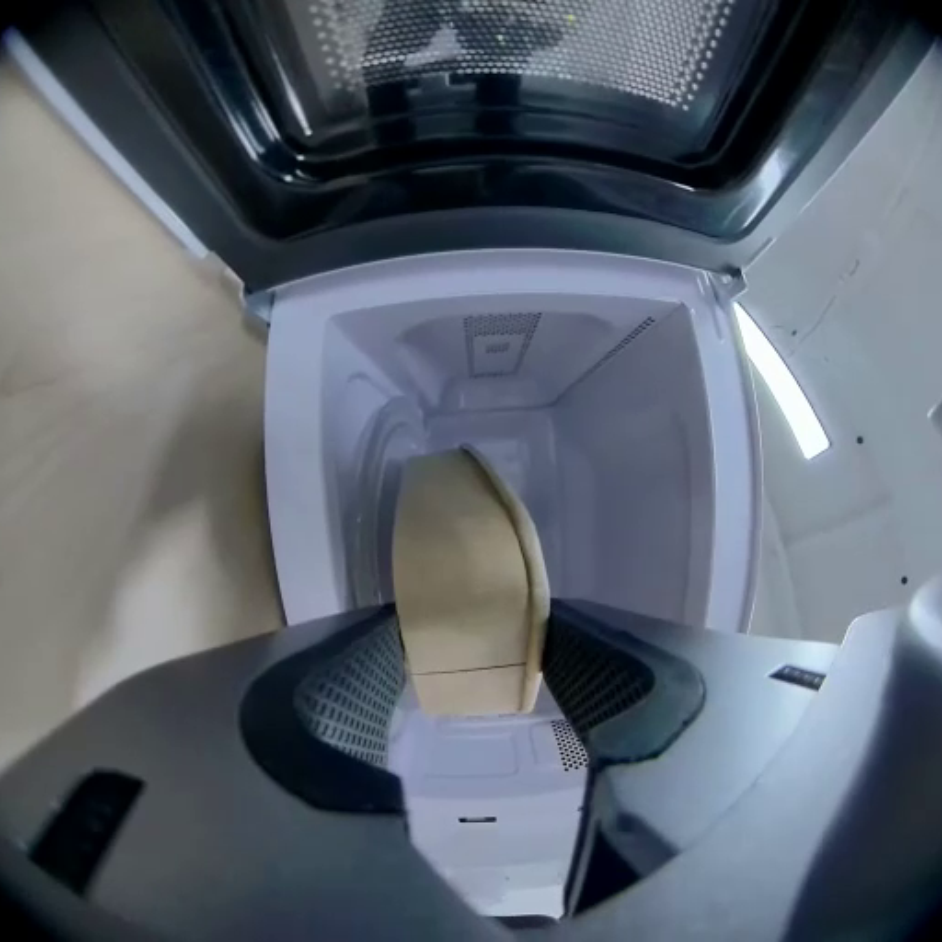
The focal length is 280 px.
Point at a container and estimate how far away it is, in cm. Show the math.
Location: (466, 552)
Opposite edges: (394, 582), (547, 582)
Span in pixels = 547 - 394 = 153 px
Physical span ≈ 5.0 cm
Distance from the camera = focal length * physical span / span in pixels = 280 * 5.0 / 153 = 9.2 cm
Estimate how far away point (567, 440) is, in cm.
32.3
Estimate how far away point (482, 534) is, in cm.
9.1
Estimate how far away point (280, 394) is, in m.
0.11
